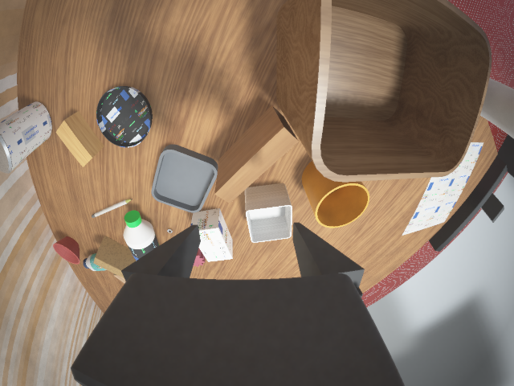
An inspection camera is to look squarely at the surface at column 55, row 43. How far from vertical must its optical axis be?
0°
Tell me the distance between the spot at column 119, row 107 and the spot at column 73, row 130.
8 centimeters
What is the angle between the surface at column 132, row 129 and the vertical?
90°
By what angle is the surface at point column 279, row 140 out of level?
0°
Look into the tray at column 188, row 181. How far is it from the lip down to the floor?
1 centimeter
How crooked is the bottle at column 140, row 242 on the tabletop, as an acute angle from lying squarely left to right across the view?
83°
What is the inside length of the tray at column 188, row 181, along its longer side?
9 centimeters
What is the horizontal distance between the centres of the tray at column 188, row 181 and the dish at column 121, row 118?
13 centimeters
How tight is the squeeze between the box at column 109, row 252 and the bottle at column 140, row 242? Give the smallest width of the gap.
3 centimeters
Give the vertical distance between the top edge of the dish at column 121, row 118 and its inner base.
1 centimeter
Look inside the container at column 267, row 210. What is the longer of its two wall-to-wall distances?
7 centimeters
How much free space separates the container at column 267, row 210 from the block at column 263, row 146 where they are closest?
4 centimeters
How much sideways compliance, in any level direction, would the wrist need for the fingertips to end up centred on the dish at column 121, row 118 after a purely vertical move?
17 centimeters
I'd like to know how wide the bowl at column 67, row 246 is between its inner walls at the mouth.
8 centimeters
